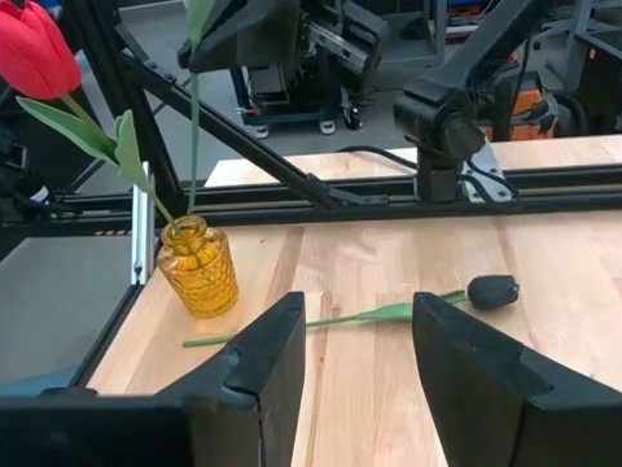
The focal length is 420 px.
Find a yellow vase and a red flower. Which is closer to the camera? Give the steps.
Yellow vase: pixel (195, 253), depth ~ 41.4 cm
Red flower: pixel (25, 44), depth ~ 20.0 cm
Compare the depths: 20.0 < 41.4
Closer: red flower
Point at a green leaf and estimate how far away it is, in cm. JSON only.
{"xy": [53, 117], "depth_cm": 24.8}
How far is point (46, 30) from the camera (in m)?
0.206
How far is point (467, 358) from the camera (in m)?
0.074
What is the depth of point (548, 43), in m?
3.283
